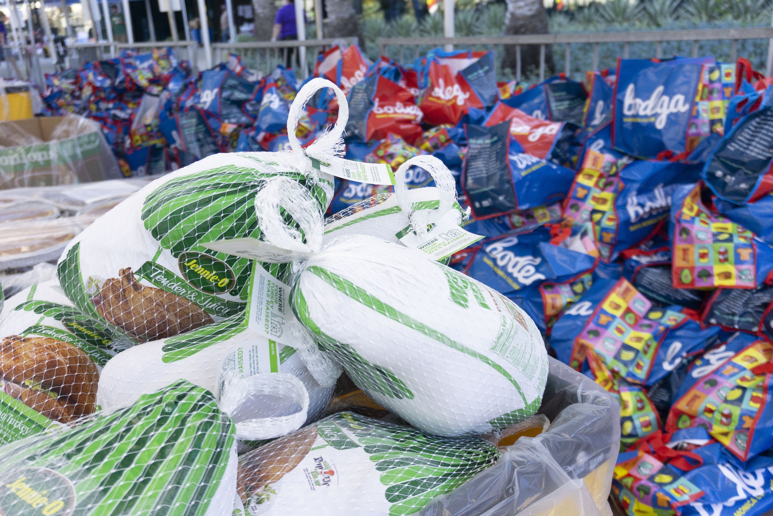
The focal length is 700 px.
Is the distance from the camera to the white plastic netting handle loop @ column 265, row 405 greater than the distance to the spot at column 218, row 425?
a: No b: Yes
b

Is the distance from the camera to the white plastic bag @ column 411, row 328 greater than the distance to the spot at column 67, row 388?
a: No b: Yes
a

Depth reading at the green and white turkey packaging @ column 172, row 234?
a: 95.2 cm b: 47.3 cm
a

camera to the spot at column 593, row 395 distance pls
a: 98.3 cm b: 162.7 cm
a

Quick one: depth of the spot at column 134, row 280?
a: 98.1 cm b: 194.3 cm c: 384.6 cm d: 761.6 cm
a

What is the true 3D distance from the spot at column 67, row 388 to the white plastic bag @ column 411, row 328?
a: 319.0 cm b: 92.3 cm c: 171.6 cm d: 49.7 cm
d

